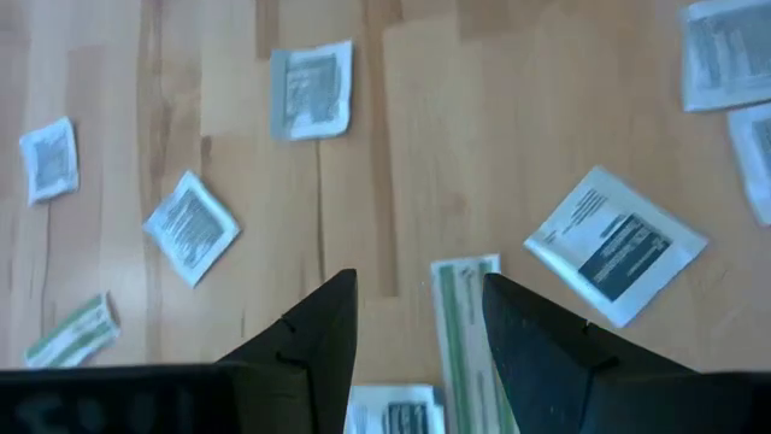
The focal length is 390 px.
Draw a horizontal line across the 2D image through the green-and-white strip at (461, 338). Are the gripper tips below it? no
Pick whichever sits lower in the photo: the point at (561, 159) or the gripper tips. the gripper tips
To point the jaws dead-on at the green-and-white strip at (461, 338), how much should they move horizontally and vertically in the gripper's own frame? right: 26mm and down: 66mm
